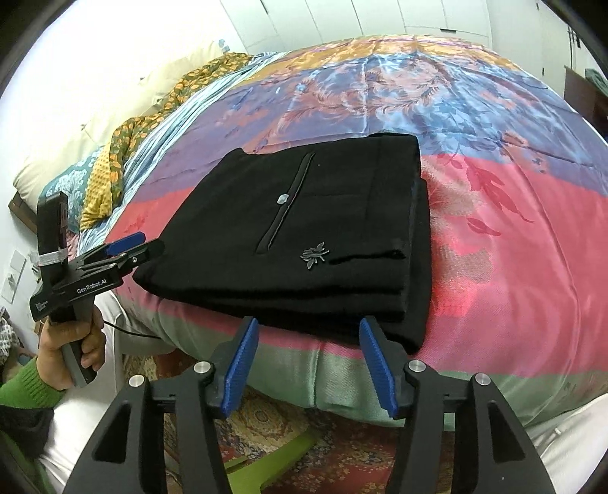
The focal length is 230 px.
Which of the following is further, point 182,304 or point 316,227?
point 182,304

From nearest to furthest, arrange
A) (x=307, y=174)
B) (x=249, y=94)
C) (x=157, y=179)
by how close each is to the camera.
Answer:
(x=307, y=174) < (x=157, y=179) < (x=249, y=94)

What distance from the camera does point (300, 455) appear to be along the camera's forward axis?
342 millimetres

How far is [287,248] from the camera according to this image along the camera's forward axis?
163 millimetres

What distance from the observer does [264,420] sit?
55.0 centimetres

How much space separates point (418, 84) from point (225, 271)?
518 mm

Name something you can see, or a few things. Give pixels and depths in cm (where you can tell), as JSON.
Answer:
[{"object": "satin bedspread", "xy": [513, 236]}, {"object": "green sleeve", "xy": [27, 388]}, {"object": "silver insect-shaped emblem", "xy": [314, 255], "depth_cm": 15.0}, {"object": "small silver button", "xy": [282, 198], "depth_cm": 20.0}]

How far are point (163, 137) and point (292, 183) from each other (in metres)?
0.80

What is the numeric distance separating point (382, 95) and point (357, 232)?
1.286 ft

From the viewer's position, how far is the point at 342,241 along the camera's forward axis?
0.15 metres

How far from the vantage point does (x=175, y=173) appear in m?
0.48

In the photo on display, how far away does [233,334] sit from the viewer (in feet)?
0.63

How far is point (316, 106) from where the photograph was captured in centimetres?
40.9

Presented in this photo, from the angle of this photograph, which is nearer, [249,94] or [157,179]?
[157,179]

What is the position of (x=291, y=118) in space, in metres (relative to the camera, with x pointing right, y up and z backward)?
(-0.032, 0.291, -0.414)

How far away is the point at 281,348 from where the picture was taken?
0.563 feet

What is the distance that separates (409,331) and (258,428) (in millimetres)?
638

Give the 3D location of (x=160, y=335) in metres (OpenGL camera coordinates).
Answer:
(-0.201, -0.103, -0.266)
